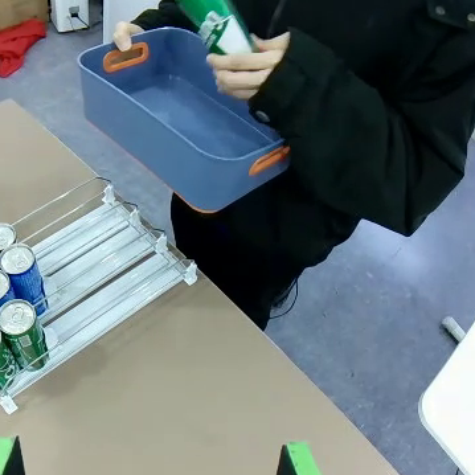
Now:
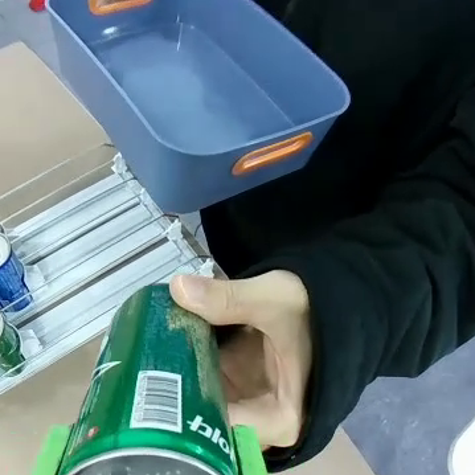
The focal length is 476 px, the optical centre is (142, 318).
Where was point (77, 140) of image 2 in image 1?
[70, 179]
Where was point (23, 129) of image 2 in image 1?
[22, 171]
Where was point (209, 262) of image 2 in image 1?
[193, 266]
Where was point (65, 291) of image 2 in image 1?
[75, 298]
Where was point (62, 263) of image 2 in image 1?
[70, 276]
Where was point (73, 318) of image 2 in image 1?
[83, 319]
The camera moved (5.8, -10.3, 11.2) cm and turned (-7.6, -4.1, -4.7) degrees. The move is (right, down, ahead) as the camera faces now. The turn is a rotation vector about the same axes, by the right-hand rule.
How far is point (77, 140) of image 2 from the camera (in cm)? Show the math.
Same point in image 1: (70, 179)
Lens distortion: too large to triangulate
Depth ~ 75.6 cm
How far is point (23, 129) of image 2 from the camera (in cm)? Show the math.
Same point in image 1: (22, 171)
Lens distortion: too large to triangulate
Depth ~ 76.9 cm
